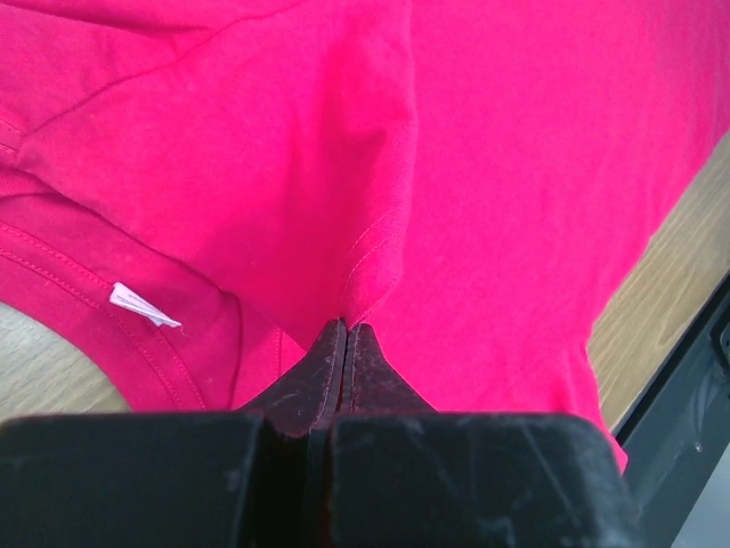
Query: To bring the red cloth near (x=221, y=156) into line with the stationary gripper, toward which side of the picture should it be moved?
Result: Right
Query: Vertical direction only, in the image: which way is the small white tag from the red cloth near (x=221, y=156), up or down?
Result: Down
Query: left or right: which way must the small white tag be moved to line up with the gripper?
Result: Right
